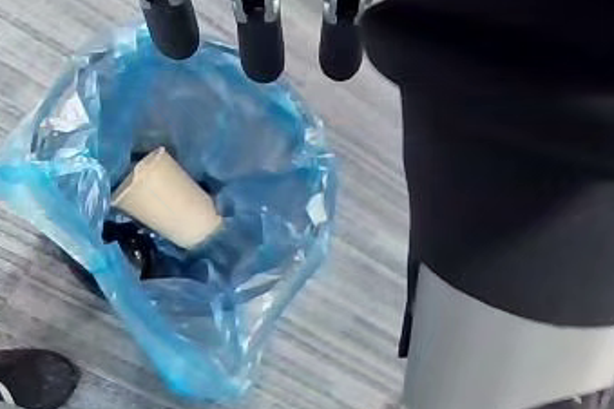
### I'm about to grab the crinkled blue bag at [250, 317]. How wide is it?
about 28.2 cm

### Kindly provide the distance between the cardboard tube at [174, 199] and the crinkled blue bag at [250, 317].
about 13.1 cm

### Let me know the depth of the crinkled blue bag at [250, 317].
about 48.3 cm

